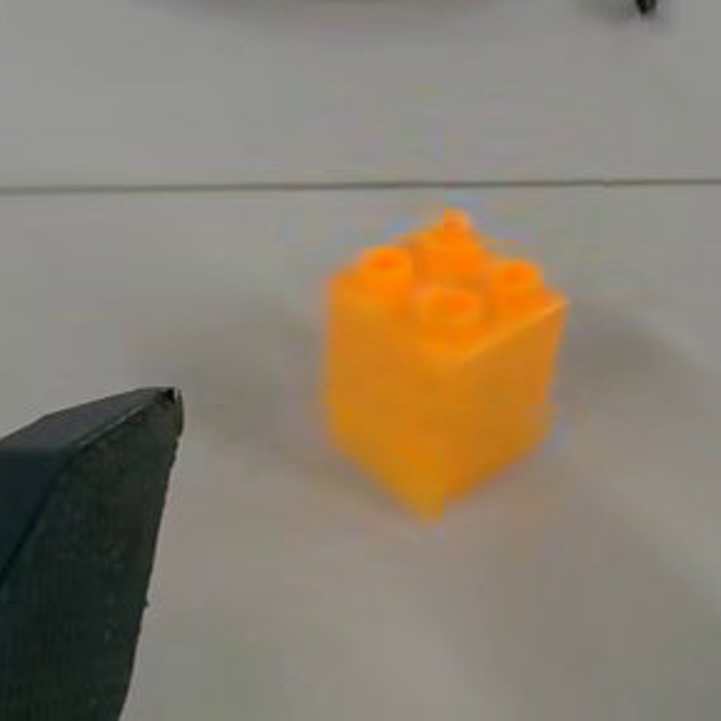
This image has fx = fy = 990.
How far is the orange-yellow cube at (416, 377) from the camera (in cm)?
19.3
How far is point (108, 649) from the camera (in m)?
0.08
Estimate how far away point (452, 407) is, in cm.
17.8
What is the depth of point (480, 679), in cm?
15.5
